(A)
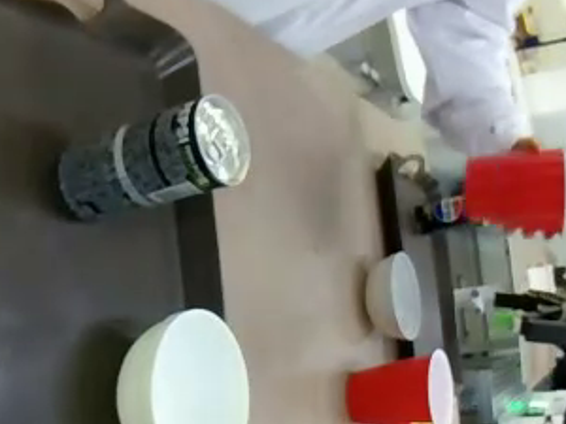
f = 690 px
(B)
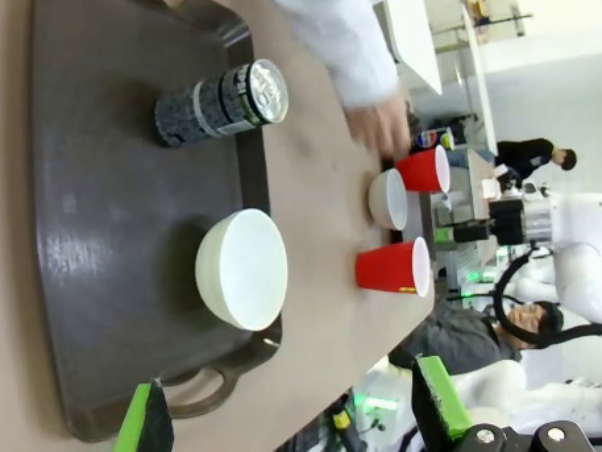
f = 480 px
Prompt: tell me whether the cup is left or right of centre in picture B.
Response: Right

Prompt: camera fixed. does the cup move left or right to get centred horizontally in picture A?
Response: Left

